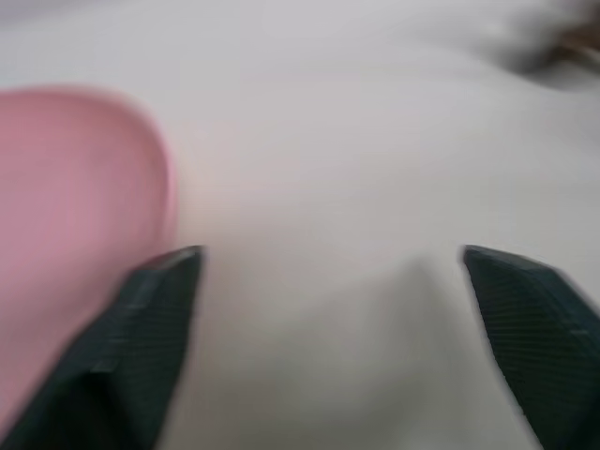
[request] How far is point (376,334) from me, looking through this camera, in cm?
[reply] roughly 10.2 centimeters
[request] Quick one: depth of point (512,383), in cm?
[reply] roughly 7.7 centimeters
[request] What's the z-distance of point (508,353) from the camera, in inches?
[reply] roughly 3.1 inches
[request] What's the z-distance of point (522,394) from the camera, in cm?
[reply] roughly 7.4 centimeters
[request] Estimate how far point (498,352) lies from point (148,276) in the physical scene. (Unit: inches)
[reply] roughly 3.0 inches
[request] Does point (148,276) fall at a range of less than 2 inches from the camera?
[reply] no
